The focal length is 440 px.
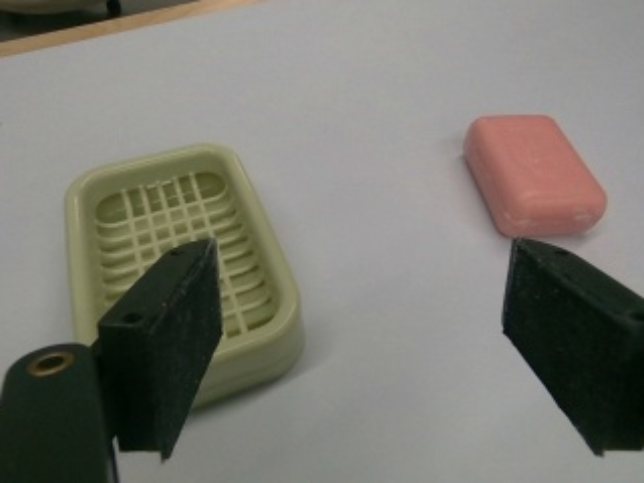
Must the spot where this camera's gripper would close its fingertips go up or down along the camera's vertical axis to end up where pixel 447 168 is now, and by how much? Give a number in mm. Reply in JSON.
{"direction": "up", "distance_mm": 52}

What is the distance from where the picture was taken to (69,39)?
369 millimetres

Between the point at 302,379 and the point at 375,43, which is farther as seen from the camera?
the point at 375,43

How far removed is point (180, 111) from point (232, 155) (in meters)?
0.101

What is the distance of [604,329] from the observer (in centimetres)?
7.1

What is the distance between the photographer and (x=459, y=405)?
0.585ft

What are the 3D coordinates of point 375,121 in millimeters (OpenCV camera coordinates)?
(36, -82, 297)

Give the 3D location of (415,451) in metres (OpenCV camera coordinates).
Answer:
(0.036, 0.080, 0.166)

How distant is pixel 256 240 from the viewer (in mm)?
193

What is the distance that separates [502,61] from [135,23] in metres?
0.320

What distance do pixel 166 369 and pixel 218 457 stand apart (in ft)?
0.359

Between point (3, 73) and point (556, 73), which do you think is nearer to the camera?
point (3, 73)

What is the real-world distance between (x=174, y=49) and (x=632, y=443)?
376 millimetres

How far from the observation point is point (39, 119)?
285 millimetres

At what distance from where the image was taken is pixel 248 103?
1.000ft

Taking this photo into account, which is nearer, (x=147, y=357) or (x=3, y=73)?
(x=147, y=357)

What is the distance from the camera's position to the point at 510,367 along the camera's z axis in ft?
0.622

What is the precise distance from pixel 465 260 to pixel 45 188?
0.778ft

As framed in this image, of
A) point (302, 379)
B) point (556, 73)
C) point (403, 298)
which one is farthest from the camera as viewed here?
point (556, 73)

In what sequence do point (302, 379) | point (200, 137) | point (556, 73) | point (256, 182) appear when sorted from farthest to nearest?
point (556, 73) → point (200, 137) → point (256, 182) → point (302, 379)

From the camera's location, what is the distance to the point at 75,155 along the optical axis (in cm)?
26.4

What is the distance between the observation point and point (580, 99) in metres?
0.324

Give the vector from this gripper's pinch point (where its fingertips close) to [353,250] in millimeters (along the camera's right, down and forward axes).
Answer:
(7, -2, 114)

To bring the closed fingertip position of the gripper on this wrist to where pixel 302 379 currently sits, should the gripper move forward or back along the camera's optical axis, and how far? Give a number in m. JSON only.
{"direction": "forward", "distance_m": 0.070}

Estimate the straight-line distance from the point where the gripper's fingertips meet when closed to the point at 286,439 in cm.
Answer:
9.2

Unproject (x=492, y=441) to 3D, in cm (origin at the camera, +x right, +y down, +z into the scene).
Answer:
(6.6, 7.8, 17.0)

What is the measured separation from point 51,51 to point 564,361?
0.406m
